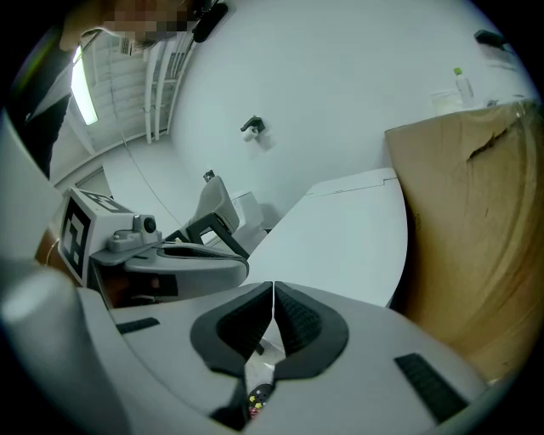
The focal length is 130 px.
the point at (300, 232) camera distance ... 35 centimetres
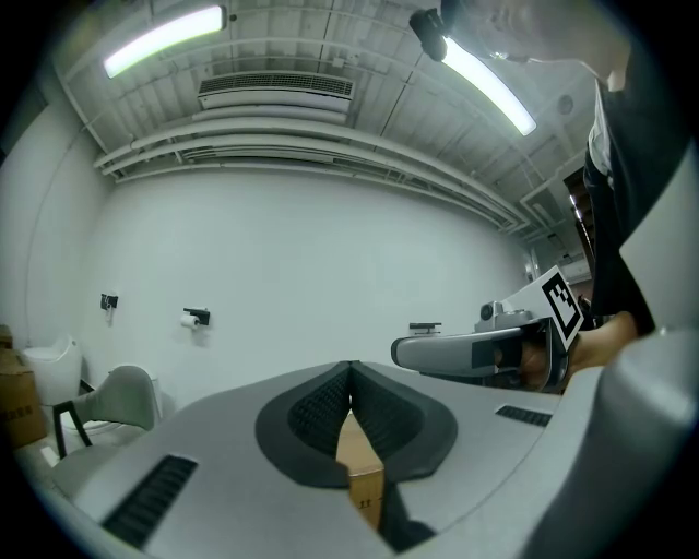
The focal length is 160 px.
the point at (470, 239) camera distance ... 183 centimetres
